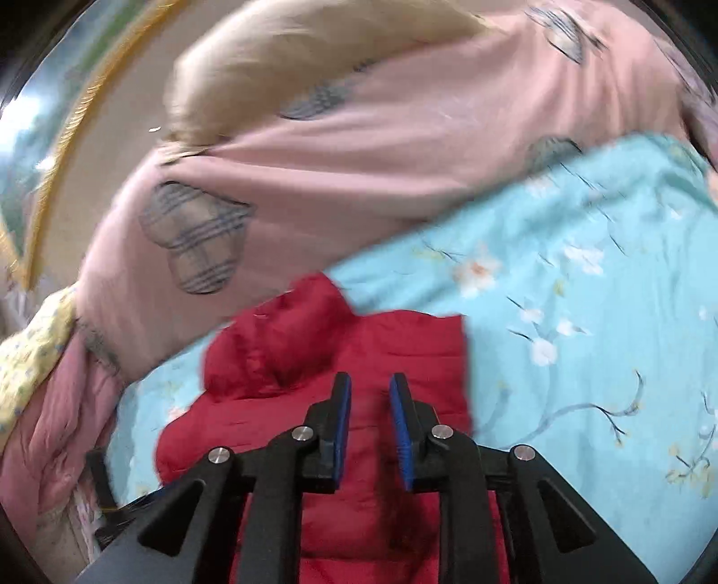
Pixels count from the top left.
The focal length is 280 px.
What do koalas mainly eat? Koalas mainly eat eucalyptus leaves.
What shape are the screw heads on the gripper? Round
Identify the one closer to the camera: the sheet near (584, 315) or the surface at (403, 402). the surface at (403, 402)
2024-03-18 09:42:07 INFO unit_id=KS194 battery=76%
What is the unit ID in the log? The unit ID in the log is KS194.
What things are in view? A red garment, a light blue floral sheet, a pink blanket with plaid patches, a beige pillow, a yellow patterned cloth and a black gripper are in view.
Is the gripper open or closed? Slightly open
